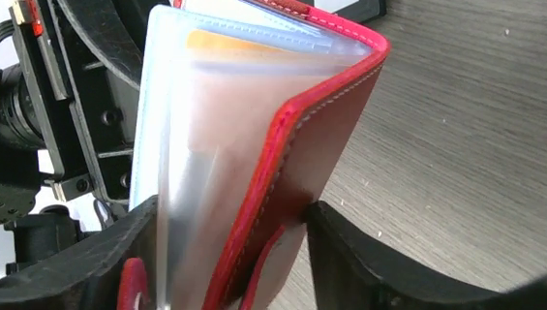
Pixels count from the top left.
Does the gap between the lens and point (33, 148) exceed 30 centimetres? no
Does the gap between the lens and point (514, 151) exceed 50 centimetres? no
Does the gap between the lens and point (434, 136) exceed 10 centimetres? yes
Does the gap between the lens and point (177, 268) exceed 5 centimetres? yes
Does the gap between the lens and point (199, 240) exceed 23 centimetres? no
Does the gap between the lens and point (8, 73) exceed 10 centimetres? yes
